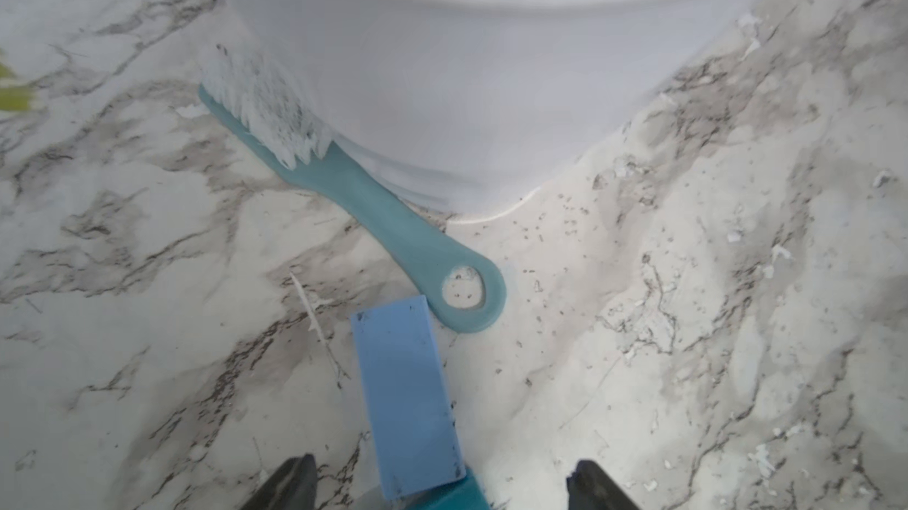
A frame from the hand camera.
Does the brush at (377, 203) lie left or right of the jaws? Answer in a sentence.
Compared with the jaws, the brush at (377, 203) is off to the left.
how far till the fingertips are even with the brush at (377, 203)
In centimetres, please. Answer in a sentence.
Along the tool axis, the brush at (377, 203) sits beyond the tool tip by 8.6 cm.
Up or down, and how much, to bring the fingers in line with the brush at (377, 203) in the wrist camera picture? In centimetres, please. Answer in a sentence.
To line the gripper up with the brush at (377, 203) in its own frame, it must move 4.0 cm up.
